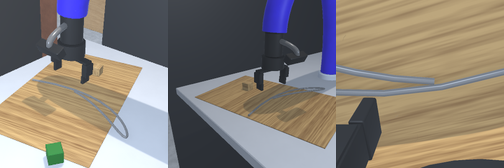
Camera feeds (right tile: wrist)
[request] Estimate the true distance between the spot at (451, 112) and the spot at (339, 51).
1) 0.757 m 2) 0.202 m 3) 0.104 m 4) 0.391 m
[reply] 3
[request] Can you tell how far the spot at (412, 146) is from the camera?
1) 0.639 m 2) 0.357 m 3) 0.199 m
[reply] 3
[request] Seen from the camera, which is farther off, the spot at (466, 8) or the spot at (444, 142)?
1) the spot at (444, 142) 2) the spot at (466, 8)
[reply] 1
